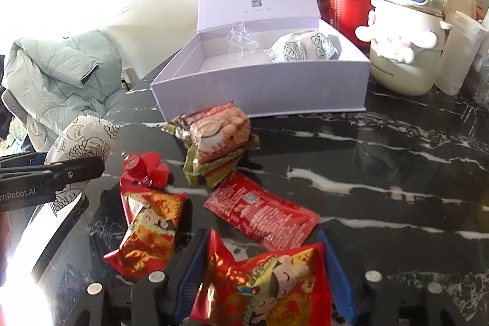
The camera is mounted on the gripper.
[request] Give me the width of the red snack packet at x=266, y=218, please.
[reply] Probably around 1.3 inches.
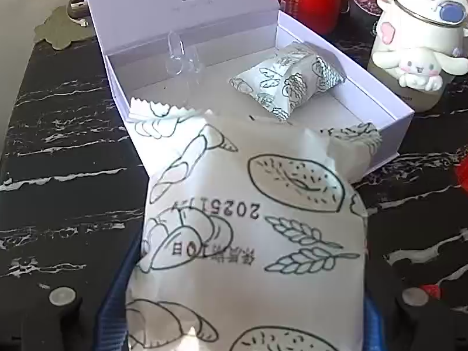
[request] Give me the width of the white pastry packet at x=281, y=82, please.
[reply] Probably around 2.2 inches.
